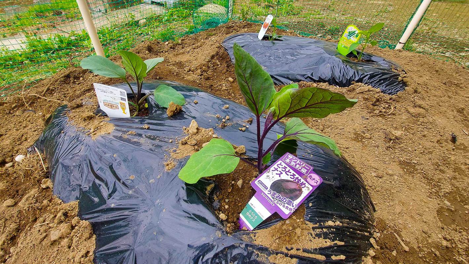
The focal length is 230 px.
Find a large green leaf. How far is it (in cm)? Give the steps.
Location: (308, 102)
Endpoints: (270, 103), (356, 102)
Apparent span = √((356 - 270)² + (103 - 102)²) = 86 px
Actual span ≈ 10.4 cm
Distance from the camera = focal length · actual span / apparent span = 230 · 10.4 / 86 = 27.8 cm
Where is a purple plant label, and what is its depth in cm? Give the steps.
Location: (280, 190)
Endpoints: (239, 224), (309, 164)
Apparent span = √((309 - 239)² + (224 - 164)²) = 92 px
Actual span ≈ 13.6 cm
Distance from the camera = focal length · actual span / apparent span = 230 · 13.6 / 92 = 34.0 cm
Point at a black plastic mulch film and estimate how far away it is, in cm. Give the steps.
Location: (316, 62)
Endpoints: (222, 44), (405, 83)
Apparent span = √((405 - 222)² + (83 - 44)²) = 187 px
Actual span ≈ 72.5 cm
Distance from the camera = focal length · actual span / apparent span = 230 · 72.5 / 187 = 89.2 cm
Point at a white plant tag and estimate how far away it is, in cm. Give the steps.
Location: (112, 100)
Endpoints: (94, 83), (129, 117)
Apparent span = √((129 - 94)² + (117 - 83)²) = 49 px
Actual span ≈ 10.3 cm
Distance from the camera = focal length · actual span / apparent span = 230 · 10.3 / 49 = 48.3 cm
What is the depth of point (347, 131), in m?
0.709
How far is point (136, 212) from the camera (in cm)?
34.5
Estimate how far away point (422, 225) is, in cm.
46.2
